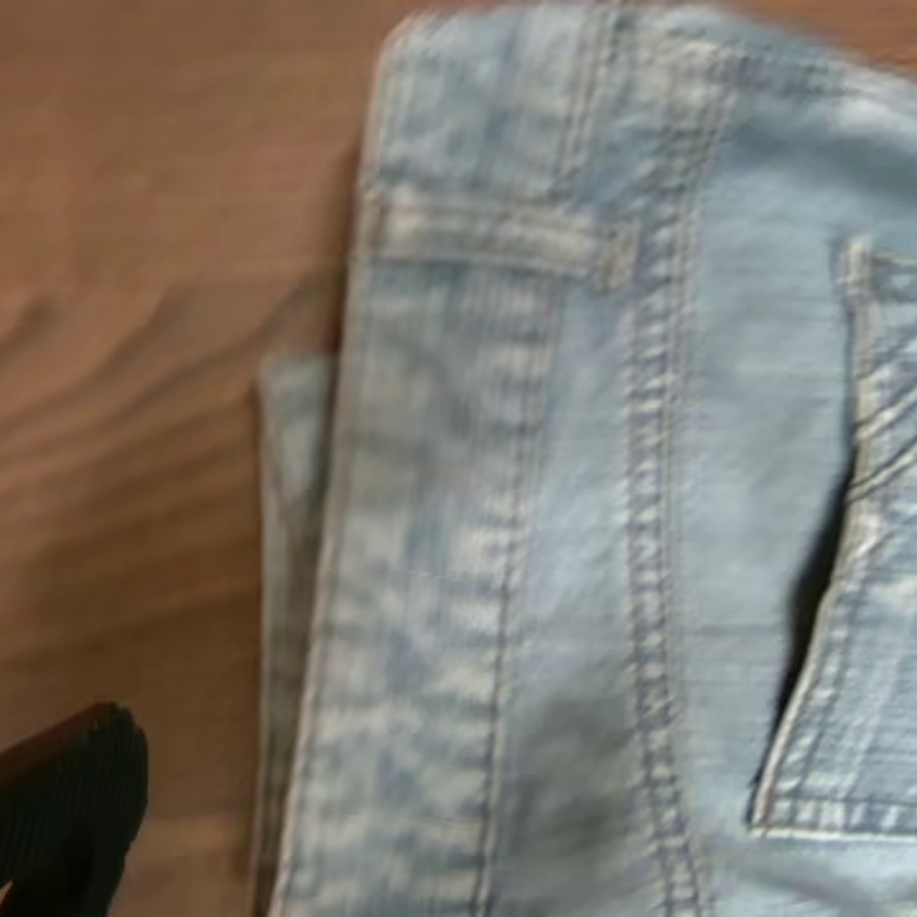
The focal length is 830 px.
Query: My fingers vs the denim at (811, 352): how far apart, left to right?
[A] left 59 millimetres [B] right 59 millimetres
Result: B
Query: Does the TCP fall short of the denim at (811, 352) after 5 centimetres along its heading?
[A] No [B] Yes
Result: B
